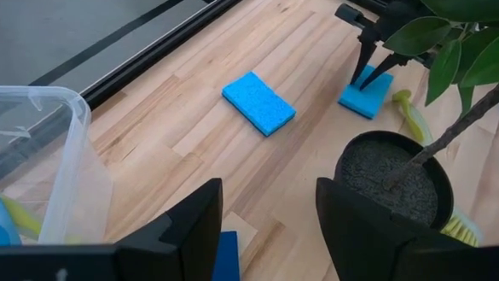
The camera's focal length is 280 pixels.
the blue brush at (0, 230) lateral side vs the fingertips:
left
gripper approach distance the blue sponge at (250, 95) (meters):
0.332
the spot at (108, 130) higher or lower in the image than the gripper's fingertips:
higher
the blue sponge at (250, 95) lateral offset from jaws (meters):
0.005 left
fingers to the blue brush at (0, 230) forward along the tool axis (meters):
0.101
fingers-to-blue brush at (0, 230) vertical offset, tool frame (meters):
0.096 down
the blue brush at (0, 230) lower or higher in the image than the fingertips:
lower
